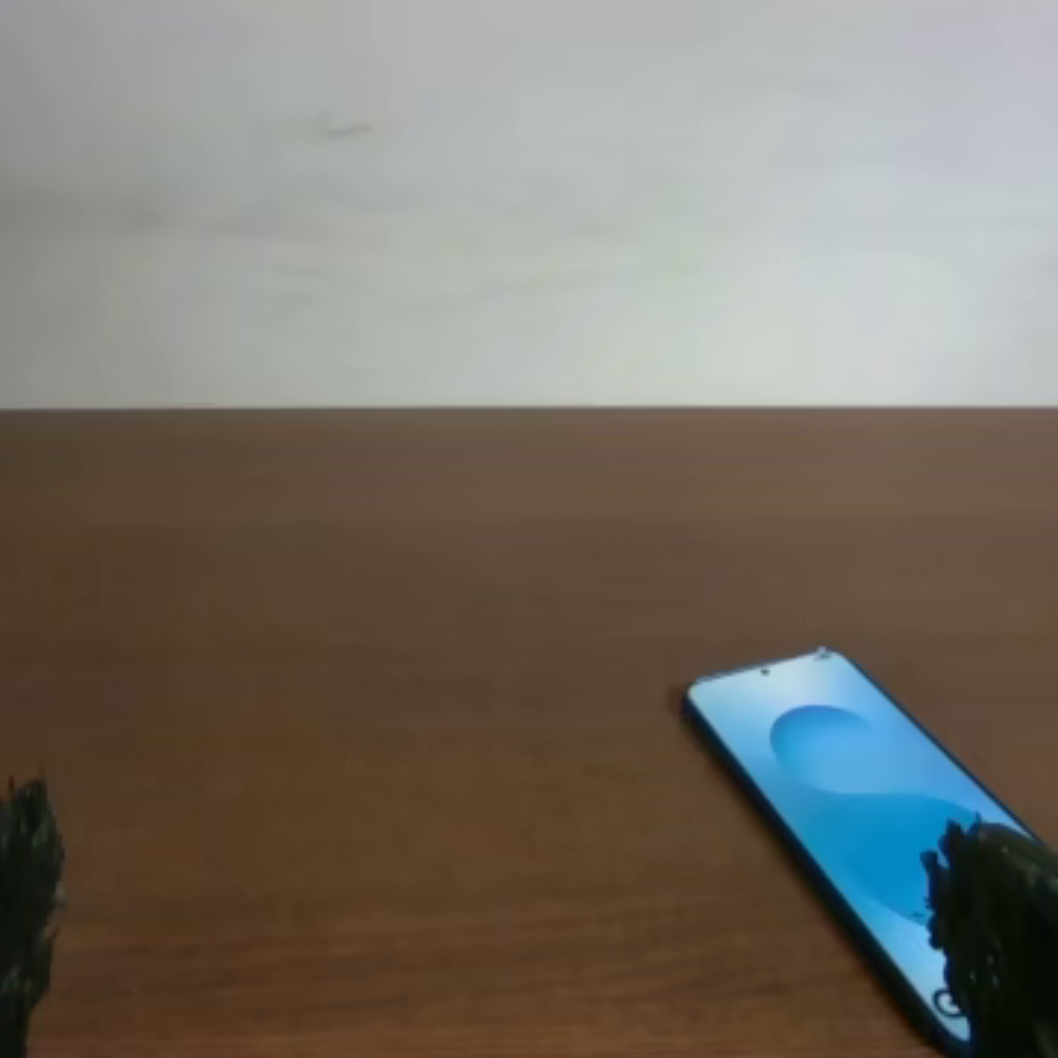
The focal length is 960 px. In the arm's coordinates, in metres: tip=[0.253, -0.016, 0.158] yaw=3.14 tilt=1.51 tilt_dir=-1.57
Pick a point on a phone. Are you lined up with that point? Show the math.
Phone: pixel (856, 783)
Where the gripper would land if it went straight down: below the picture
Error right in the picture ~ 0.120 m
Error up in the picture ~ 0.179 m
Picture right, in the arm's axes = (cos(yaw), sin(yaw)) = (cos(3.14), sin(3.14)) = (-1.000, 0.002)
Picture up, in the arm's axes = (-sin(yaw), cos(yaw)) = (-0.002, -1.000)
Move = error right * picture right + error up * picture up = 0.120 * (-1.000, 0.002) + 0.179 * (-0.002, -1.000) = (-0.120, -0.179) m
New position = tip + move = (0.253, -0.016) + (-0.120, -0.179) = (0.133, -0.195) m
Length of the move = sqrt((-0.120)**2 + (-0.179)**2) = 0.216 m
Lined up (within 0.02 m)? 0.216 >= 0.02, so no
